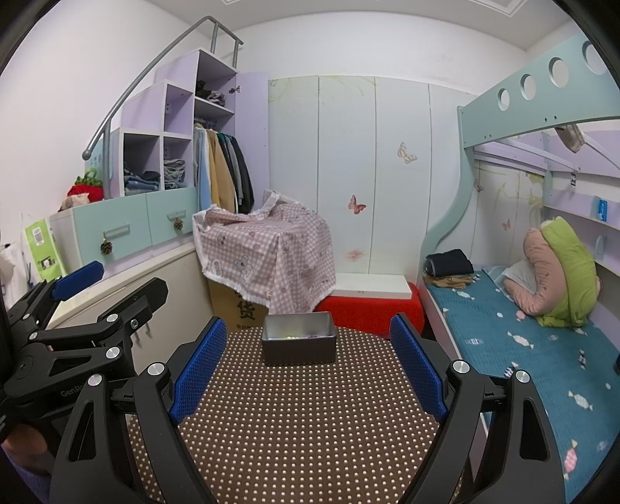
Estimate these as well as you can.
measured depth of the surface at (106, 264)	26.9 inches
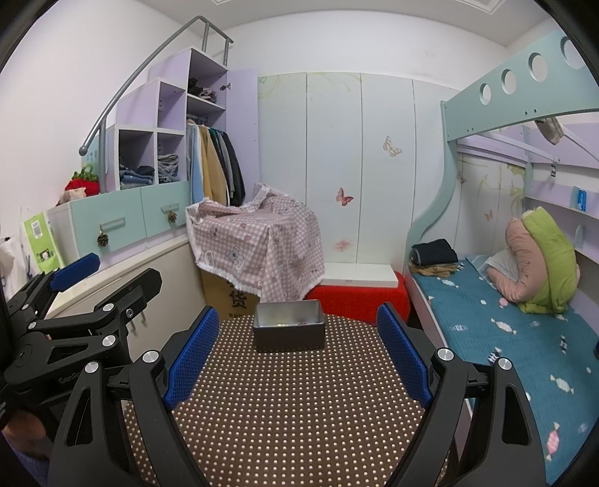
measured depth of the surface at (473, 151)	49.3 inches
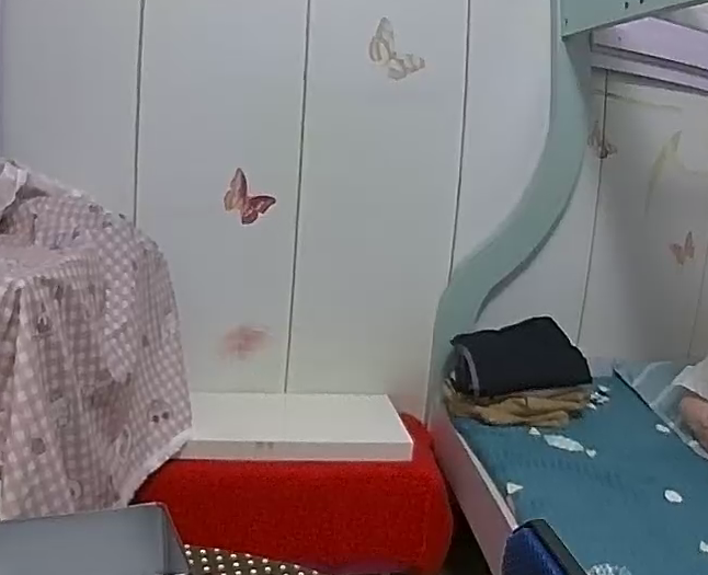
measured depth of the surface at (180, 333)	66.7 inches
